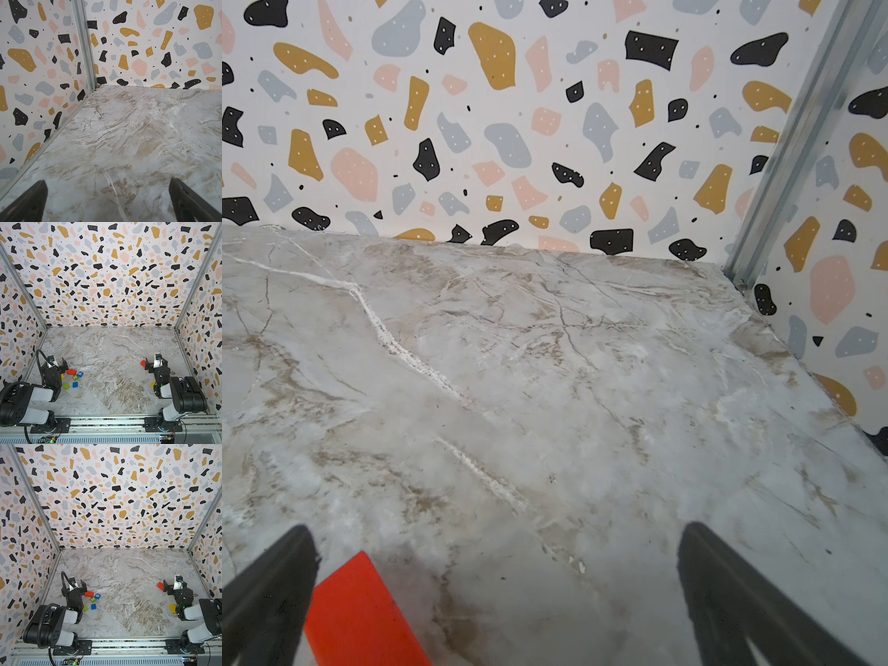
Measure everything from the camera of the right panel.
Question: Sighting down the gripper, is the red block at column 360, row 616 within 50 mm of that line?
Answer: no

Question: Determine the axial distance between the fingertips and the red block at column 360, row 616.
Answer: 2.0 cm

